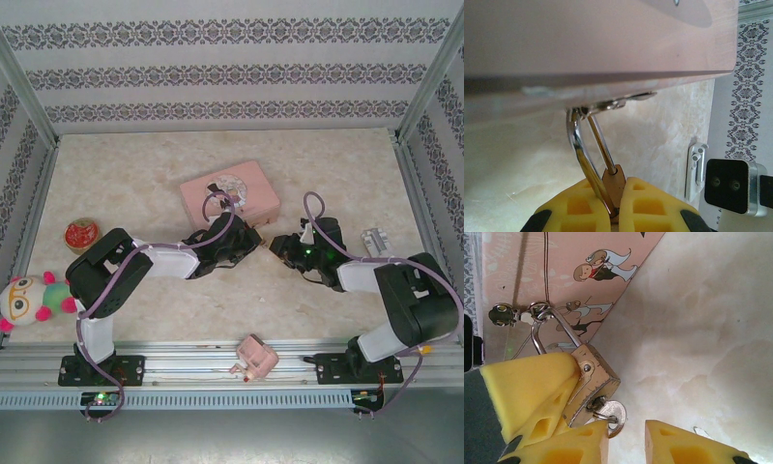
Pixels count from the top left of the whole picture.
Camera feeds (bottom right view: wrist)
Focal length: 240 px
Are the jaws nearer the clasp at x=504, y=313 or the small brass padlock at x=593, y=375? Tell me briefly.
The small brass padlock.

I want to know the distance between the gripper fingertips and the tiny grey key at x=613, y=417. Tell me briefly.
Close to 10 millimeters.

